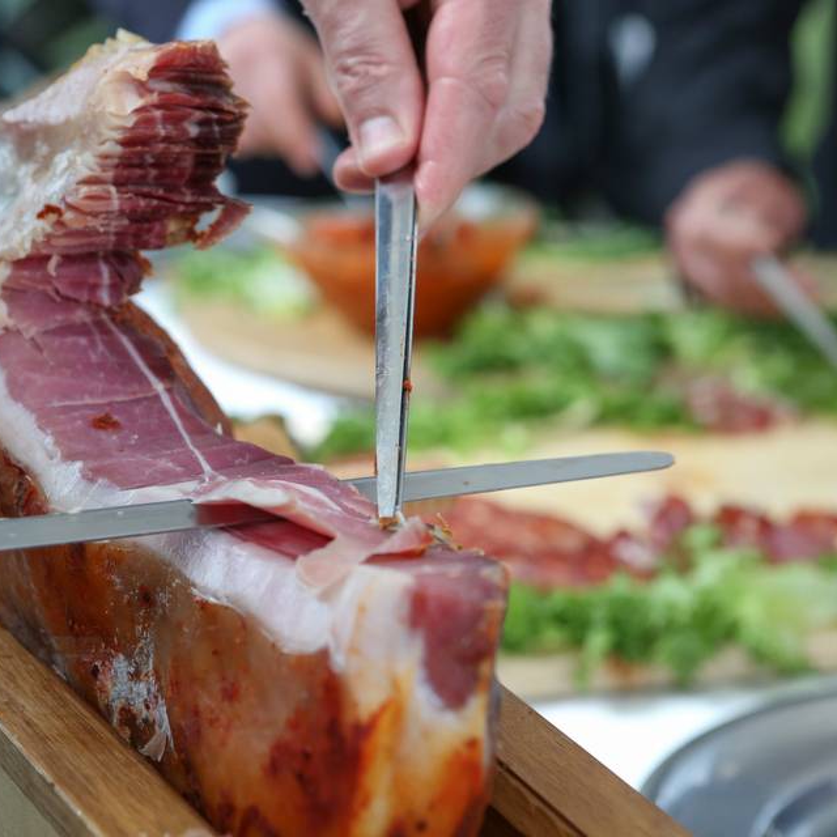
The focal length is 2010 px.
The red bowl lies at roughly 147 cm from the camera.
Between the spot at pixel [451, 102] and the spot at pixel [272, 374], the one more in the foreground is the spot at pixel [451, 102].
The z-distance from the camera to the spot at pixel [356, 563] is 80 cm.
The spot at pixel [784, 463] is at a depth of 130 cm.
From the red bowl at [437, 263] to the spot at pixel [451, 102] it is 56 cm.
